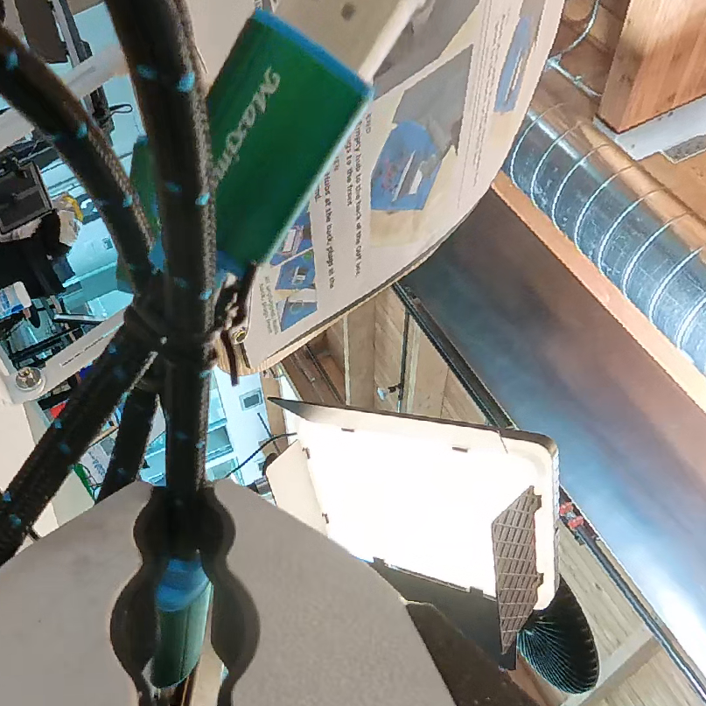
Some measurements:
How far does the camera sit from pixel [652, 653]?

About 436.0 centimetres.

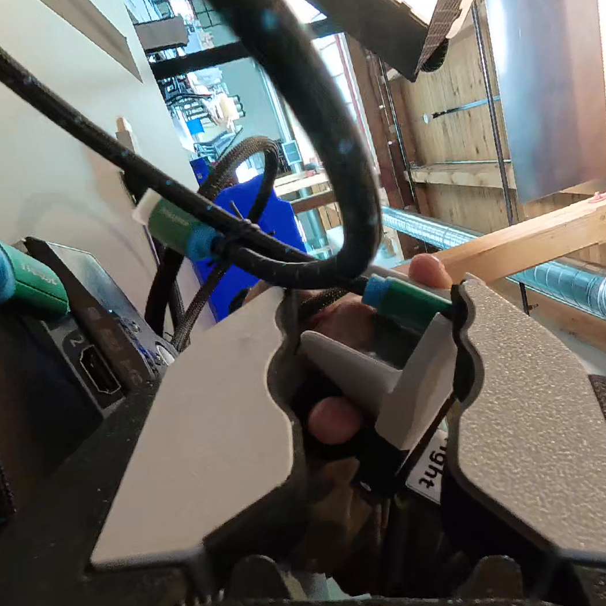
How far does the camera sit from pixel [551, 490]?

About 6.3 centimetres.

